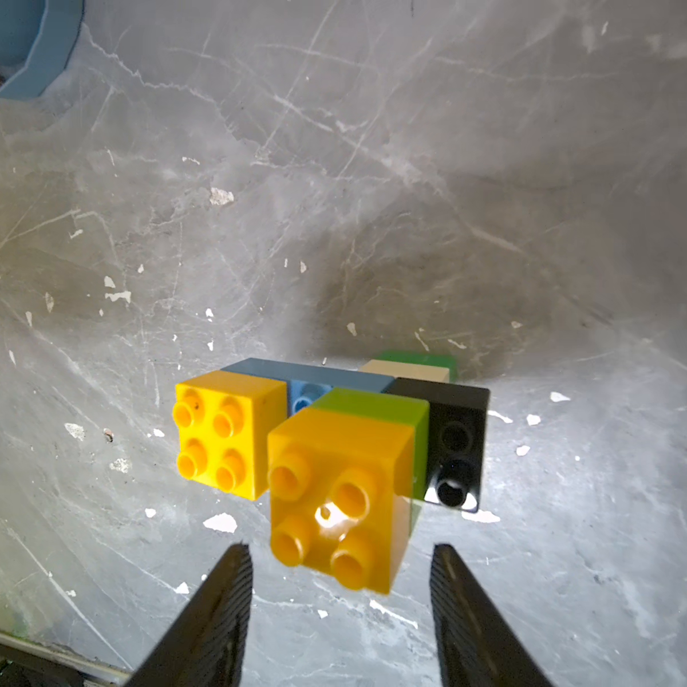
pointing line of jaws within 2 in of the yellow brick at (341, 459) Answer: Yes
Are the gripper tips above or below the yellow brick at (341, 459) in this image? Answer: Below
